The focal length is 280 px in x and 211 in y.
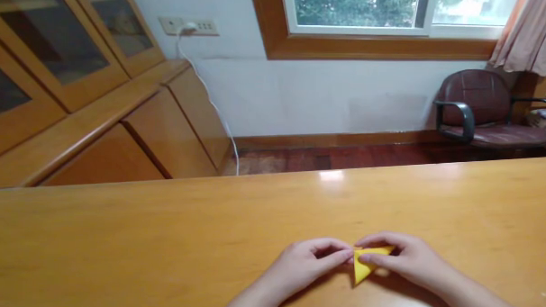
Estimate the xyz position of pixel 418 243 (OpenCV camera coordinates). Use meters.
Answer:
(0.185, 0.159, 0.323)

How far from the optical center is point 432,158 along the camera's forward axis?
1.684 meters

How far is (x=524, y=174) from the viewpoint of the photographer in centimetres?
49.7

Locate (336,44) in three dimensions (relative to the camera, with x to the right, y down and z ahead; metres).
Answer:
(0.338, -0.766, 1.582)

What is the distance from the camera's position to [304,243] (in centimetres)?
37.0

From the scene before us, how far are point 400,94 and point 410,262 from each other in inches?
66.82

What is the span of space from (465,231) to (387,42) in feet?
4.954

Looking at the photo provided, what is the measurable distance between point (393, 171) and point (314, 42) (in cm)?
129.5

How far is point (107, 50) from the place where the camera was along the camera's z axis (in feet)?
4.378

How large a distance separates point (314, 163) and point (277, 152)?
303mm

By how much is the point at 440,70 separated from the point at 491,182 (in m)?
1.435

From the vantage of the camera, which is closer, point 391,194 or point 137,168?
point 391,194

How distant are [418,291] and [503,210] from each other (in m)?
0.275

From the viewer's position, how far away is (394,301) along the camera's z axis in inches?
12.89

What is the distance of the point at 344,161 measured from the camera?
1.846 m

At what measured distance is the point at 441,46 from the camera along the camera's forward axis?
4.815 ft

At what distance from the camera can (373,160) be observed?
1804mm

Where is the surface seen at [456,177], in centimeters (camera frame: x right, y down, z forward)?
(39.2, 6.5, 53.2)

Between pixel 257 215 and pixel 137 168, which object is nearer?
pixel 257 215

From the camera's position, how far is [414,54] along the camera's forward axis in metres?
1.538
